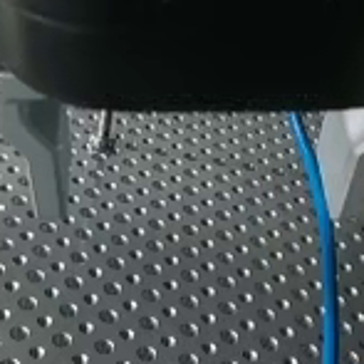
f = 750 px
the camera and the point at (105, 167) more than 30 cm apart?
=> yes
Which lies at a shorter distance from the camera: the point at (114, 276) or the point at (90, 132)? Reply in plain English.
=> I'd say the point at (114, 276).
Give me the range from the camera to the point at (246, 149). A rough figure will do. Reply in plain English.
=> Maybe 52 cm.
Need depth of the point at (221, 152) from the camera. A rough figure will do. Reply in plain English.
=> Somewhere near 51 cm.
